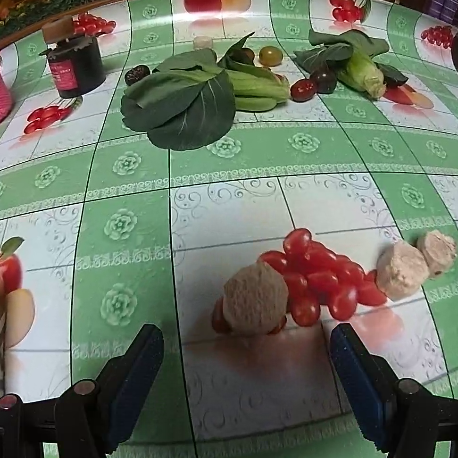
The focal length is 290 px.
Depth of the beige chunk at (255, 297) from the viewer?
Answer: 12.0 centimetres
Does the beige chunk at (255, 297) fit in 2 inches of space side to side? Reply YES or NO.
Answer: YES
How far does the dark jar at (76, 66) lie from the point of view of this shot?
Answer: 20.7 centimetres
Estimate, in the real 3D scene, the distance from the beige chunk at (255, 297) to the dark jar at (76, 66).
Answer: 27.9 centimetres
